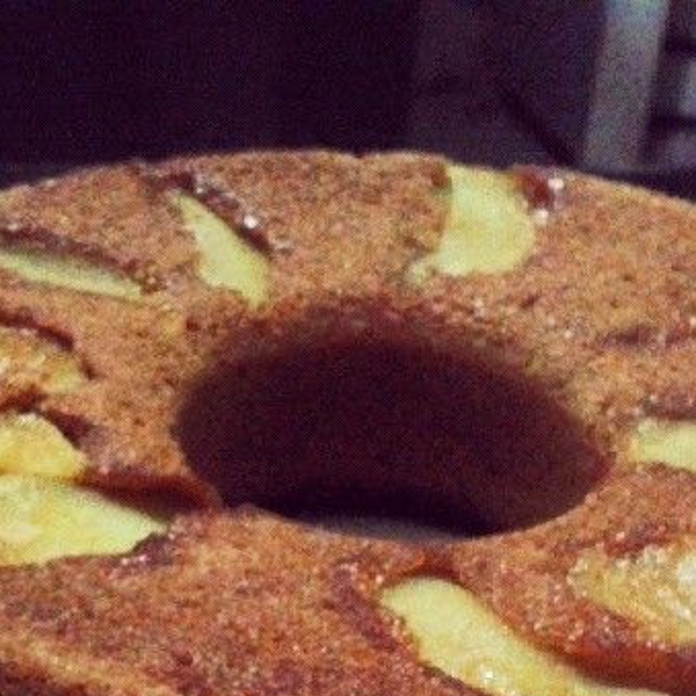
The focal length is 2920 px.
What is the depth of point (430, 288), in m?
0.505
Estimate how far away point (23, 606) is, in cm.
40.6
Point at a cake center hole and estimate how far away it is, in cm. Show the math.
Position in the image: (387, 438)
Endpoints: (181, 417), (600, 462)
Apparent size = √((600 - 181)² + (462 - 417)²) = 421 px
Physical size ≈ 7.5 cm
Depth = focal length × physical size / apparent size = 2920 × 7.5 / 421 = 52.0 cm
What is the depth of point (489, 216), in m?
0.529
